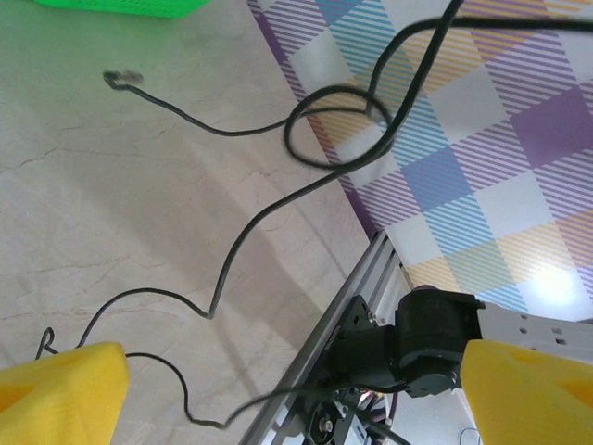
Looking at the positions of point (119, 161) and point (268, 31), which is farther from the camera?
point (268, 31)

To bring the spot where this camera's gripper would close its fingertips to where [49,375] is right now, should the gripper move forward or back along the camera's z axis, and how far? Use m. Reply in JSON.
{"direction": "back", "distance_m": 0.020}

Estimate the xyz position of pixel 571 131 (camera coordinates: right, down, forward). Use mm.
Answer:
(396, -131, 509)

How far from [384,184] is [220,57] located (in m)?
0.350

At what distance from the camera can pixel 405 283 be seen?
65.8cm

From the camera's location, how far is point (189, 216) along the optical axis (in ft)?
1.024

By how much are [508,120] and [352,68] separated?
253 mm

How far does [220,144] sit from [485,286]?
0.525 m

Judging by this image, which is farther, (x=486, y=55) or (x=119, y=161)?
(x=486, y=55)

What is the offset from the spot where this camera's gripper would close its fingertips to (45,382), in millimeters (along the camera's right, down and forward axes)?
(-48, -4, -23)

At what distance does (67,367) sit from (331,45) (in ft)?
2.064

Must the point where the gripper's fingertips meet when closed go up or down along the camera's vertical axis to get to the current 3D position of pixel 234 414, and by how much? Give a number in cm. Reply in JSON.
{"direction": "down", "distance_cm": 11.1}

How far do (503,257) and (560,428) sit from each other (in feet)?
2.058

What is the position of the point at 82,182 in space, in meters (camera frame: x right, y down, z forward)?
(-0.143, -0.028, 0.246)

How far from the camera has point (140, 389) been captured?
228 millimetres

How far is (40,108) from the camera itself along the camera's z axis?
0.791ft

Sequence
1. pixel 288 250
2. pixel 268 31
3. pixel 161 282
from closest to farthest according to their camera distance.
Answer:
pixel 161 282 → pixel 288 250 → pixel 268 31

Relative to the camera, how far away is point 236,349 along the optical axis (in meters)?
0.300

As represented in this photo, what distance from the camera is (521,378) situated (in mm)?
71

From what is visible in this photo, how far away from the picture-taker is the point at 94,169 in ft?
0.842

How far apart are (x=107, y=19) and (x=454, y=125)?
1.603 ft

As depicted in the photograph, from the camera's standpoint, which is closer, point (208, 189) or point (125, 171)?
point (125, 171)

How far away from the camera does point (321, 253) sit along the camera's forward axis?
0.464 m

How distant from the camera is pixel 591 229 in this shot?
54.1 cm

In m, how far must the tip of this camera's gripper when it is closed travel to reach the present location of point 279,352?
0.261

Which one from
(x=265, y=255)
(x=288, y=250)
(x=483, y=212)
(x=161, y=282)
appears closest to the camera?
(x=161, y=282)

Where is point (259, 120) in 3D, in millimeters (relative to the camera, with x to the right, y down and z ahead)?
(-40, -132, 463)
